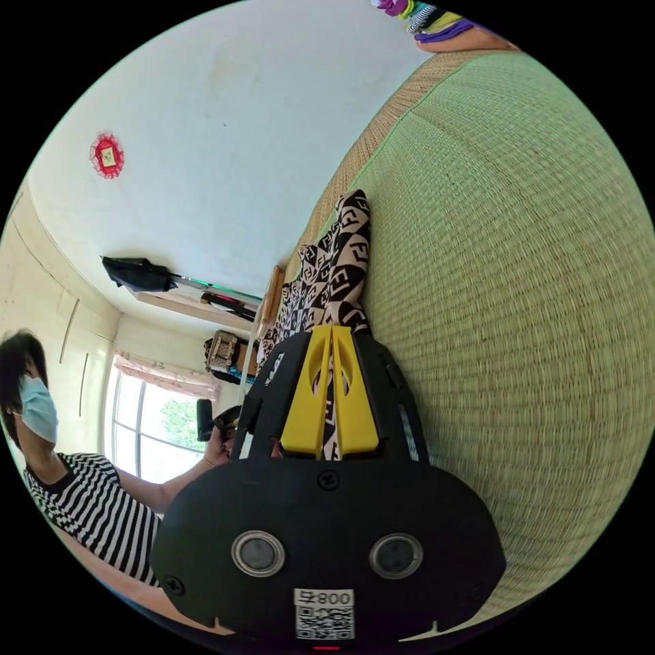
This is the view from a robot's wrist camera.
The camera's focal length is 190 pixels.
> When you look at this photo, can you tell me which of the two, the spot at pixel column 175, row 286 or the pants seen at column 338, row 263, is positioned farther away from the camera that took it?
The spot at pixel column 175, row 286.
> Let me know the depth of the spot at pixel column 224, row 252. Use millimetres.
Approximately 804 millimetres.
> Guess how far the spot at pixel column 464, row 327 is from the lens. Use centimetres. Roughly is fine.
Approximately 7 centimetres.
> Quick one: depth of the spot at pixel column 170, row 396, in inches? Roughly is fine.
Approximately 88 inches.
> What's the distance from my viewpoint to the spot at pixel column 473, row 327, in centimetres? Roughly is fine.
Approximately 7 centimetres.
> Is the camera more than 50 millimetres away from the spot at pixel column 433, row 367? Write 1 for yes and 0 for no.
1
